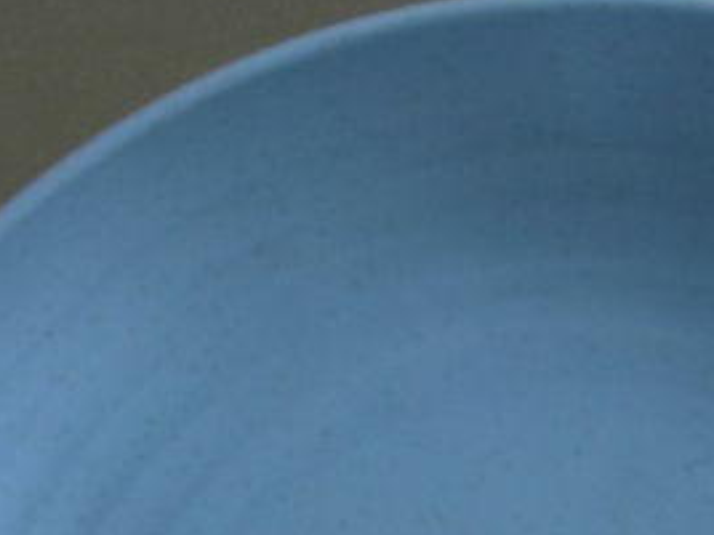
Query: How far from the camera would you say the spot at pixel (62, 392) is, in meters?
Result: about 0.164 meters
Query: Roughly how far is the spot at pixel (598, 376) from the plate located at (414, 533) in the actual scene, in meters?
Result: about 0.033 meters
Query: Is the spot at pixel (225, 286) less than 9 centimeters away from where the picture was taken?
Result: no
